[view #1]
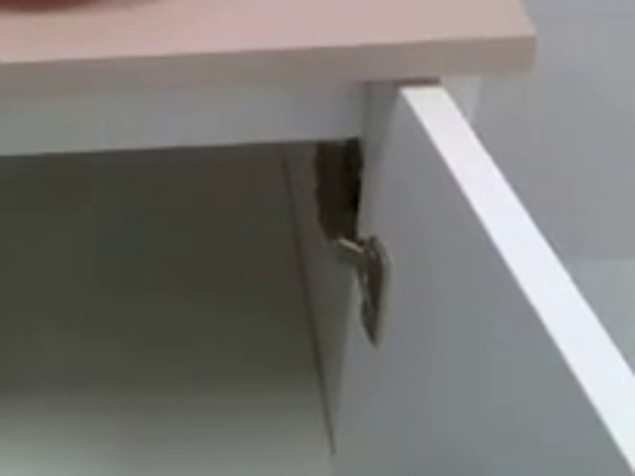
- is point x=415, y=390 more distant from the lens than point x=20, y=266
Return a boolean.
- False
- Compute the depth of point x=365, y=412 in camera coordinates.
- ~0.520 metres
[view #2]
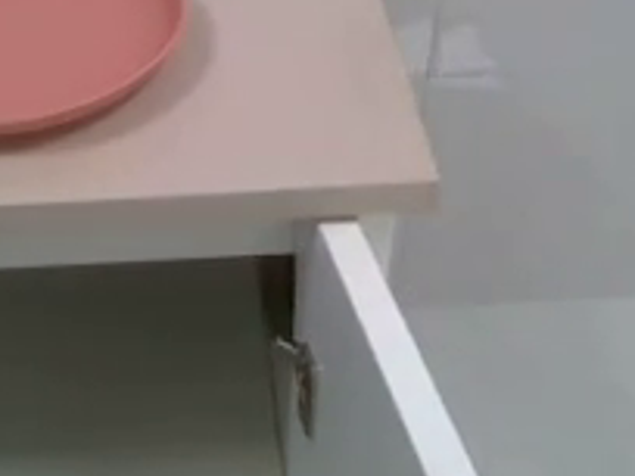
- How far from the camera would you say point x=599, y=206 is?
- ~1.312 metres
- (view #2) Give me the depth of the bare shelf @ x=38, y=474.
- ~0.717 metres
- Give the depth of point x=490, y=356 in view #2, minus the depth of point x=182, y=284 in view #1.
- 0.532 metres
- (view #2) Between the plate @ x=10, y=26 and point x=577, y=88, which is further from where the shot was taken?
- Point x=577, y=88
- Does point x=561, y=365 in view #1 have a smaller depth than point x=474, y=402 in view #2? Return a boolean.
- True
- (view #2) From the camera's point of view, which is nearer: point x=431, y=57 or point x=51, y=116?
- Point x=51, y=116
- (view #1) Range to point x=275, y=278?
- ~0.747 metres
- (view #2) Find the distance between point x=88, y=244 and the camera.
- ~0.417 metres
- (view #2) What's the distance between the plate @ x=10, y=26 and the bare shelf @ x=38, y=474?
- ~0.354 metres
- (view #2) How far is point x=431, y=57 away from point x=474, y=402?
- ~0.406 metres
